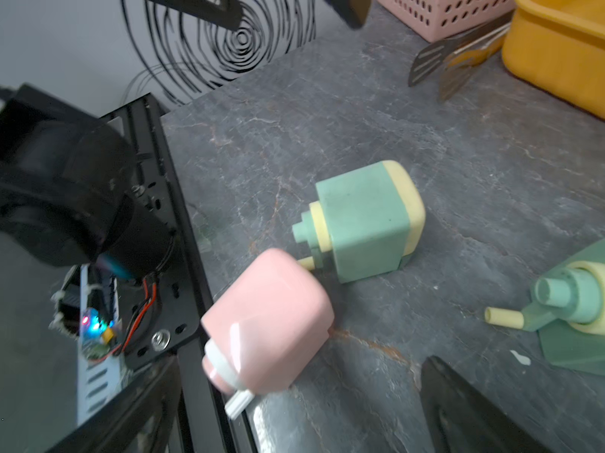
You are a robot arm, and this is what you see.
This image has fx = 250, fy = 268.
[request] What's the z-distance of the pink sharpener @ x=269, y=321 from the camera, in inches? Digits only.
[reply] 5.5
[request] What's the distance to the green sharpener @ x=365, y=219 from the camera position, in inches? Digits only.
[reply] 6.3
[request] What's the camera's distance to point x=390, y=314, in inches? Digits only.
[reply] 8.1
